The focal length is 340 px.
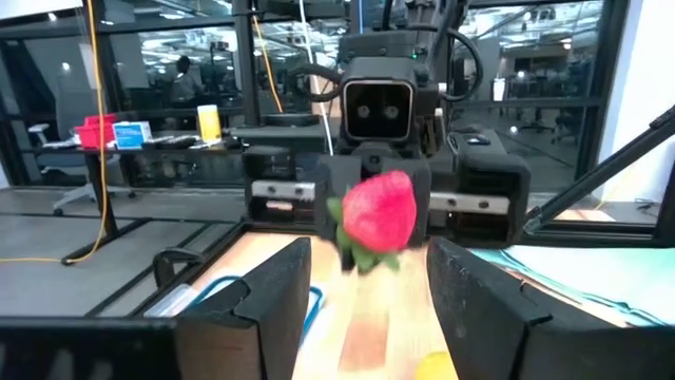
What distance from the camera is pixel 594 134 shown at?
3.085 metres

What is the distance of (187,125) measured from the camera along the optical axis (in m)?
3.542

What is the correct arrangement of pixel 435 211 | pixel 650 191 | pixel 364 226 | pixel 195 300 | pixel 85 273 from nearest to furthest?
pixel 364 226, pixel 435 211, pixel 195 300, pixel 85 273, pixel 650 191

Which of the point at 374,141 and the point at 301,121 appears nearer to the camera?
the point at 374,141

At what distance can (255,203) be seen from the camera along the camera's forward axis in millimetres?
242

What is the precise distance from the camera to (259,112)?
109.2 cm

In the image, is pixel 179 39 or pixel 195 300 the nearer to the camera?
pixel 195 300

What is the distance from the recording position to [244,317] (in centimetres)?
5.8

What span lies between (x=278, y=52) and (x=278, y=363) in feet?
11.584

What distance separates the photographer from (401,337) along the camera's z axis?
38.3 centimetres

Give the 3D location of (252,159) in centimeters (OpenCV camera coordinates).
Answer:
(-5.9, -2.2, 23.0)

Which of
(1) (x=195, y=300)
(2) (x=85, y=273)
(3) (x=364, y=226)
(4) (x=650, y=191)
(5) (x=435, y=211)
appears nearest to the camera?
(3) (x=364, y=226)

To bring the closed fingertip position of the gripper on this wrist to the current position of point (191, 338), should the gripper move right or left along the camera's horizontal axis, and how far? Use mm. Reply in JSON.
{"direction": "left", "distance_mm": 26}

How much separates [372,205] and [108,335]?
0.112 m

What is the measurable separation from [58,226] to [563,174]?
4.674 meters

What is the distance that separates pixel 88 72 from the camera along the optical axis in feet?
11.111

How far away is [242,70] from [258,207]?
948 millimetres

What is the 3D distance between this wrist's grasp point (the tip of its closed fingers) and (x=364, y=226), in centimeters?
3.1

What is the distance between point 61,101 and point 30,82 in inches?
19.96

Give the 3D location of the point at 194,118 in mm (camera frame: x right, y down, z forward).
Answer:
(-1514, -772, 3525)

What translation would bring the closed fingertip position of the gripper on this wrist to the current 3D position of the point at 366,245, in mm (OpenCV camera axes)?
(1, 3, 36)

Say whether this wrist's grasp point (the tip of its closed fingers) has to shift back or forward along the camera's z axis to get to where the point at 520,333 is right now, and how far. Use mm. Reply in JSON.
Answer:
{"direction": "back", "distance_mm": 50}

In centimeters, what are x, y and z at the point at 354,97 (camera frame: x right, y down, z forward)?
(0.9, -5.9, 21.2)

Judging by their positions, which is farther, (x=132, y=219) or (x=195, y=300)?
(x=132, y=219)

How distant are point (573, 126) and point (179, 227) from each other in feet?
12.055

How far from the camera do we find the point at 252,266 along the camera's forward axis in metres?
0.539

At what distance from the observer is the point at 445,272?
0.296 feet
